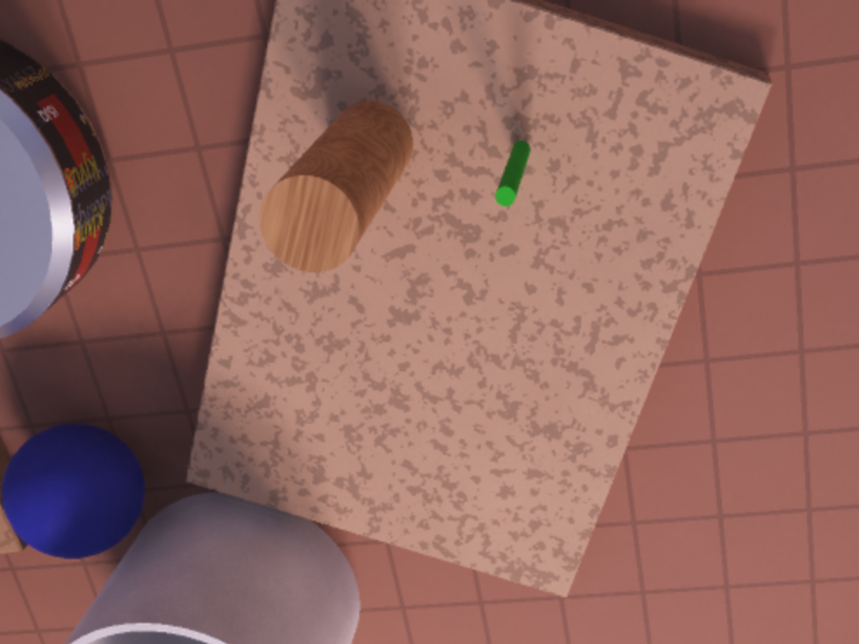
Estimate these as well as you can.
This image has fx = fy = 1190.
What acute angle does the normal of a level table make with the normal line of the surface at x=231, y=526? approx. 90°
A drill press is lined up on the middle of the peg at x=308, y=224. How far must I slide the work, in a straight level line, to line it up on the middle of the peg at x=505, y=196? approx. 41 mm
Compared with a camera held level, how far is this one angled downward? approx. 65°
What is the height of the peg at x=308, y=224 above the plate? approx. 70 mm
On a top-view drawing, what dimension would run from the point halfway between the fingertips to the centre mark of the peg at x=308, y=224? approx. 60 mm
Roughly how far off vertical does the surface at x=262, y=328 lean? approx. 90°
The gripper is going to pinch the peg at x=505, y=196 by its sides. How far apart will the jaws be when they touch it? approx. 5 mm
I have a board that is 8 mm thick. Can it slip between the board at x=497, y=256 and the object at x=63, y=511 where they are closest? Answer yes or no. yes
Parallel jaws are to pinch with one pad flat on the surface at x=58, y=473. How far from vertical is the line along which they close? approx. 48°
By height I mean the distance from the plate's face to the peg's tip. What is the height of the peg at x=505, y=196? approx. 42 mm
